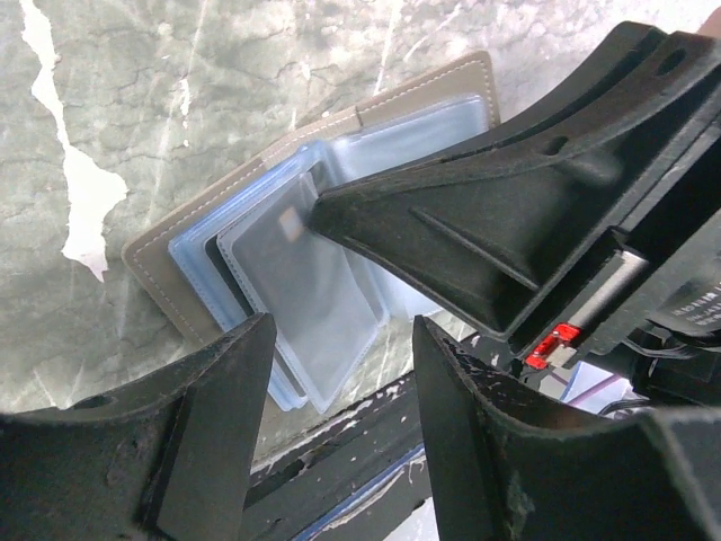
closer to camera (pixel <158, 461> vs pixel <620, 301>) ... pixel <158, 461>
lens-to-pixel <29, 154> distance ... 4.6 inches
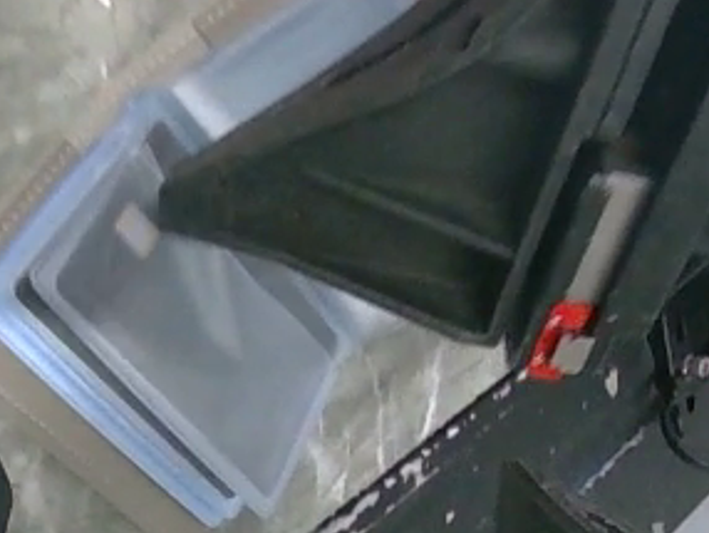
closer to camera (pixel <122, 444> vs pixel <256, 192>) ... pixel <256, 192>
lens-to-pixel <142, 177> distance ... 8.8 inches
